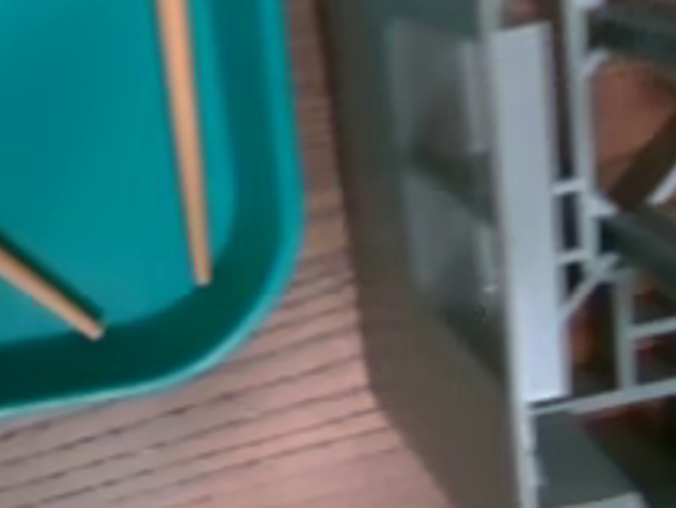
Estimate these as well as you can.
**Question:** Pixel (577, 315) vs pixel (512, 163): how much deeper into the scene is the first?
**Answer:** Something like 0.115 meters.

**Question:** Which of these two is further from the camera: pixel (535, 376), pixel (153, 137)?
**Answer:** I'd go with pixel (153, 137).

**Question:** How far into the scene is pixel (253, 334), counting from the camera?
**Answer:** The depth is 0.290 meters.

